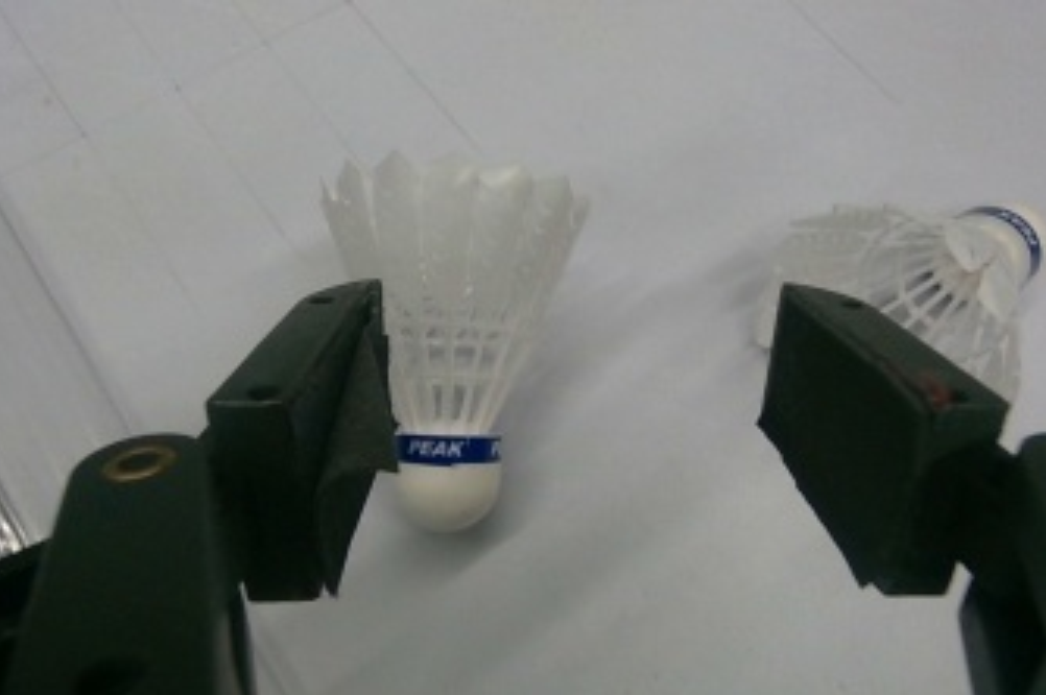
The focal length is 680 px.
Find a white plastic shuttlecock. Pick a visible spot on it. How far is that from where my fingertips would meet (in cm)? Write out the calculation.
Where the fingertips would meet: at (575, 347), depth ~ 10.8 cm
White plastic shuttlecock: at (975, 261), depth ~ 16.6 cm
Ahead = object depth - fingertip depth = 16.6 - 10.8 = 5.8 cm
Right of the fingertips ~ 10.1 cm
Down from the fingertips ~ -2.4 cm
Distance = sqrt(ahead**2 + right**2 + down**2) = sqrt(5.8**2 + 10.1**2 + (-2.4)**2) = 11.9 cm
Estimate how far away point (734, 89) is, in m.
0.216
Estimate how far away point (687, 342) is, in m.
0.188
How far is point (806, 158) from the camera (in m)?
0.209
